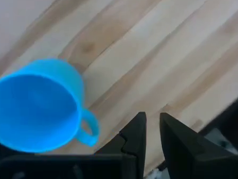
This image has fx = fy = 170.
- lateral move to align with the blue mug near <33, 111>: Left 6.0 inches.
